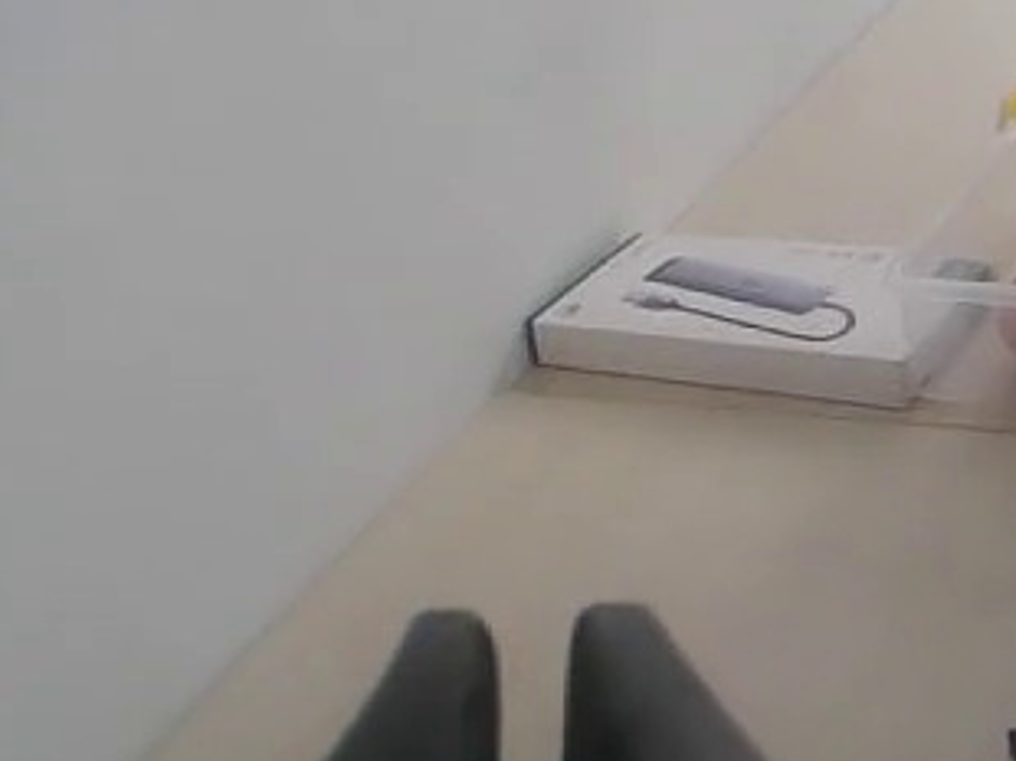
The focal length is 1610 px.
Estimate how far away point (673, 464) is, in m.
0.61
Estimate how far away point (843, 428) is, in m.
0.61
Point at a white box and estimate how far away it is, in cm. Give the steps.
Position in the image: (775, 316)
Edges: (569, 288), (960, 337)
Span in the image = √((960 - 569)² + (337 - 288)²) = 394 px
True span ≈ 17.1 cm
Distance = focal length × true span / span in the image = 1610 × 17.1 / 394 = 69.9 cm
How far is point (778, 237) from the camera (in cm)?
75.8
